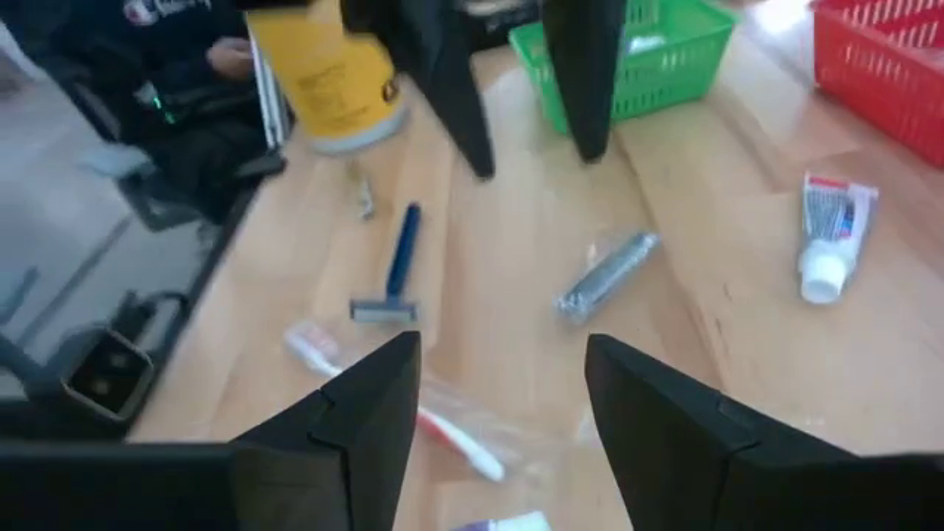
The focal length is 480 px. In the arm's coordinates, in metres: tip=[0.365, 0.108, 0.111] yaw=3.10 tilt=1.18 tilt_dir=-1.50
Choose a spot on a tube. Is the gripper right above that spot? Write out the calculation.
Tube: at (837, 201)
Where the gripper would land: (575, 529)
Gap right in the image ≈ 0.165 m
Gap up in the image ≈ 0.143 m
Image right, in the arm's axes = (cos(yaw), sin(yaw)) = (cos(3.10), sin(3.10)) = (-0.999, 0.042)
Image up, in the arm's axes = (-sin(yaw), cos(yaw)) = (-0.042, -0.999)
Move = gap right × image right + gap up × image up = 0.165 × (-0.999, 0.042) + 0.143 × (-0.042, -0.999) = (-0.171, -0.136) m
Goal = tip + move = (0.365, 0.108) + (-0.171, -0.136) = (0.194, -0.028) m
Distance to move = √((-0.171)² + (-0.136)²) = 0.218 m
Lined up (within 0.02 m)? 0.218 ≥ 0.02, so no
